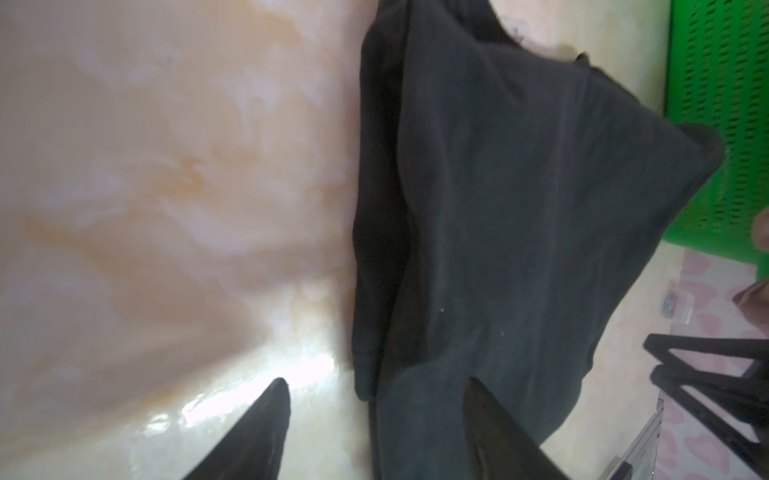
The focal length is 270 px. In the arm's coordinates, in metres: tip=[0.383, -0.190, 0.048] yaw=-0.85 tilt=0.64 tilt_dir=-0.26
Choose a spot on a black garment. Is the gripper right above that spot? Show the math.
Black garment: pixel (527, 181)
Where the gripper would land: (328, 345)
Gap right in the picture ~ 0.101 m
Gap up in the picture ~ 0.072 m
Picture right, in the arm's axes = (cos(yaw), sin(yaw)) = (cos(-0.85), sin(-0.85)) = (0.660, -0.751)
Picture up, in the arm's axes = (-sin(yaw), cos(yaw)) = (0.751, 0.660)
Move = gap right * picture right + gap up * picture up = 0.101 * (0.660, -0.751) + 0.072 * (0.751, 0.660) = (0.121, -0.028) m
Target = tip + move = (0.383, -0.190) + (0.121, -0.028) = (0.504, -0.218) m
Length of the move = sqrt(0.121**2 + (-0.028)**2) = 0.124 m
Lined up (within 0.02 m)? 0.124 >= 0.02, so no
